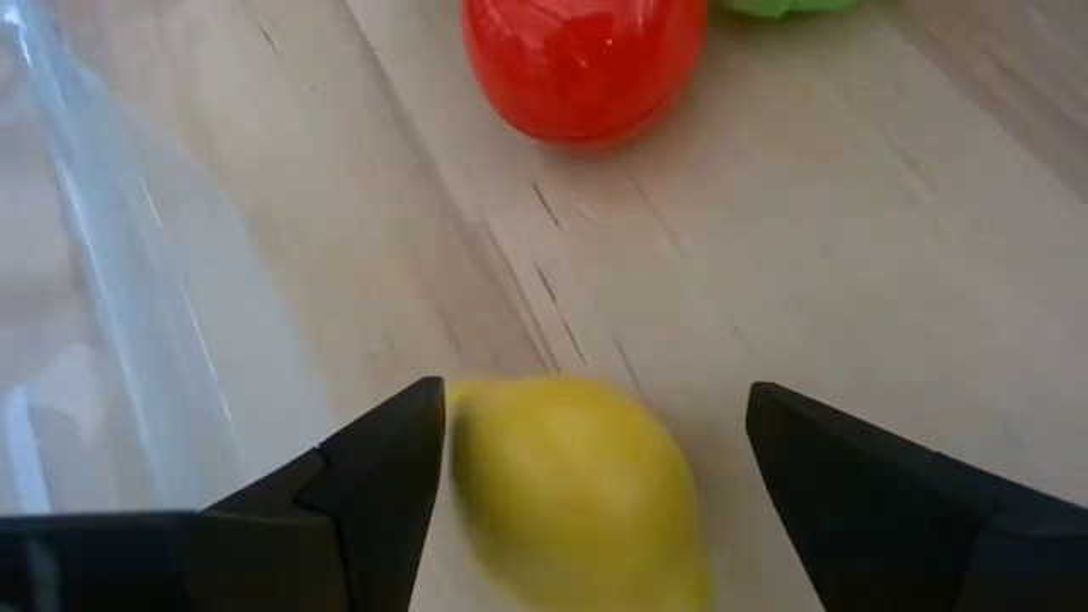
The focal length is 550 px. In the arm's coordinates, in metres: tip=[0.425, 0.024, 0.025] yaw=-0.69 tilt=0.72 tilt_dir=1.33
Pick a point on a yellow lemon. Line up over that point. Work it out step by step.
Yellow lemon: pixel (578, 495)
Spot straight below the gripper: (592, 402)
Offset right in the image ≈ -0.001 m
Offset up in the image ≈ -0.018 m
Image right, in the arm's axes = (cos(yaw), sin(yaw)) = (cos(-0.69), sin(-0.69)) = (0.771, -0.637)
Image up, in the arm's axes = (-sin(yaw), cos(yaw)) = (0.637, 0.771)
Move = offset right · image right + offset up · image up = -0.001 · (0.771, -0.637) + (-0.018) · (0.637, 0.771) = (-0.012, -0.013) m
Target = tip + move = (0.425, 0.024) + (-0.012, -0.013) = (0.413, 0.011) m
Distance to move = √((-0.012)² + (-0.013)²) = 0.018 m
Lined up already (within 0.02 m)? 0.018 < 0.02, so yes
